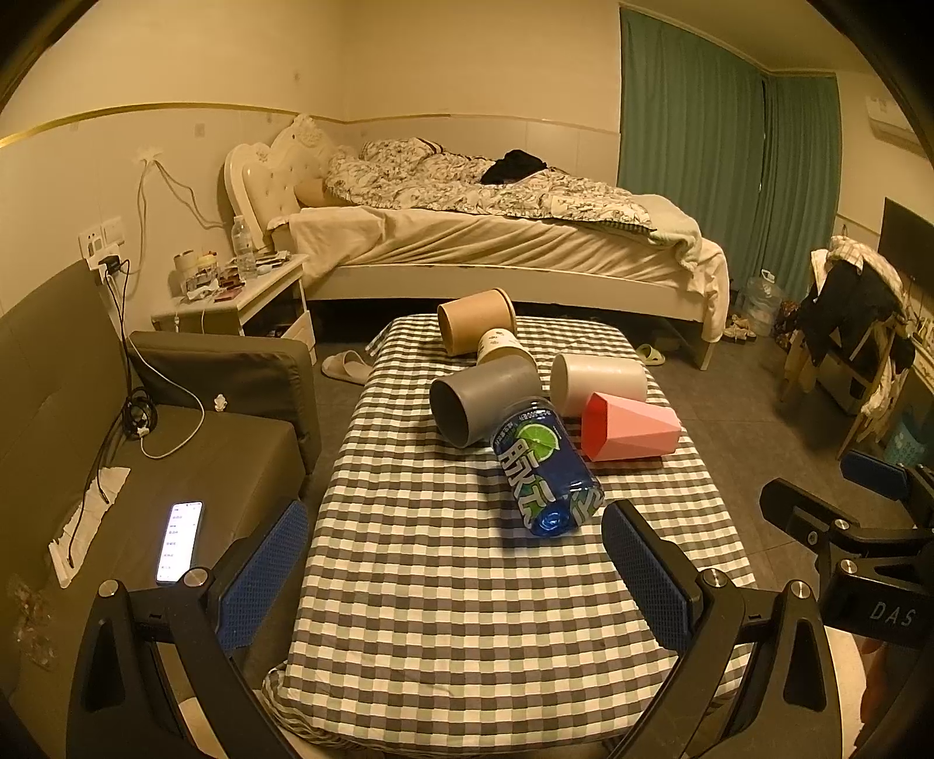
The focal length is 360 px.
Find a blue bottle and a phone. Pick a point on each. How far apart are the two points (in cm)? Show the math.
Blue bottle: at (556, 491), depth ≈ 24.3 cm
Phone: at (183, 525), depth ≈ 45.3 cm
Gap in the image plane ≈ 55.1 cm
Depth gap = 45.3 - 24.3 = 21.0 cm
Total distance = sqrt(gap in the image plane^2 + depth gap^2) = sqrt(55.1^2 + 21.0^2) = 59.0 cm
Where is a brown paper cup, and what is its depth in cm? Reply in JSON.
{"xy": [474, 314], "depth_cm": 45.5}
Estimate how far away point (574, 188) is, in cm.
148.4
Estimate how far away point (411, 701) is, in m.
0.17
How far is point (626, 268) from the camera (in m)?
1.23
